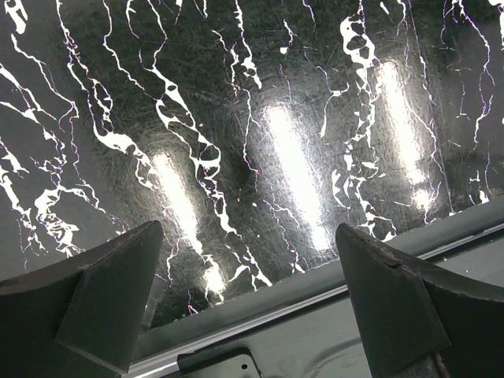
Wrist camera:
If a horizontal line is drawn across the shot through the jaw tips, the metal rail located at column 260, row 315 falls below it.
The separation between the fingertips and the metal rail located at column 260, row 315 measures 19.4 cm.
